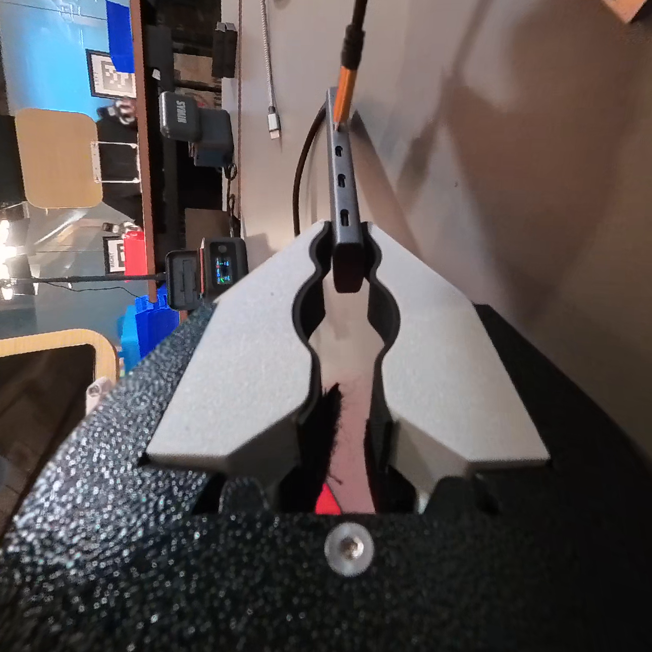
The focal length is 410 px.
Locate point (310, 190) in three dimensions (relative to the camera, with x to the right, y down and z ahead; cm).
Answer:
(-1.0, -9.1, 26.0)

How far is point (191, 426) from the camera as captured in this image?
0.072 m

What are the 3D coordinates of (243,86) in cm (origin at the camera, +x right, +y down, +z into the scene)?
(-9.4, -27.8, 43.7)

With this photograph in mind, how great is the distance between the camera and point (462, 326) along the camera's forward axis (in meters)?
0.089

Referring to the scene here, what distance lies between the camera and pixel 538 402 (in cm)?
7.4

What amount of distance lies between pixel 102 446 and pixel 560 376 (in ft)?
0.266

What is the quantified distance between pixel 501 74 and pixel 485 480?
106 millimetres

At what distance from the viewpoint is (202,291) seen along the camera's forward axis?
47.9cm

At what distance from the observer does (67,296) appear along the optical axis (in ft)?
11.943

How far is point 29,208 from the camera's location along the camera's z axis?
129.38 inches

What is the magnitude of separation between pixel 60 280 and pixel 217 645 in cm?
178.3

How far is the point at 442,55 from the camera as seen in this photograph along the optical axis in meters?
0.125

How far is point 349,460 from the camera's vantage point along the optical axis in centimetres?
24.0

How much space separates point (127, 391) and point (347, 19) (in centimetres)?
20.5

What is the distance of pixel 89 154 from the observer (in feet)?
4.823

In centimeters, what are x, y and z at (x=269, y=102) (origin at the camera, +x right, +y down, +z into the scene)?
(-4.7, -18.8, 31.8)

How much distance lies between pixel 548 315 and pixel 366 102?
0.133 metres
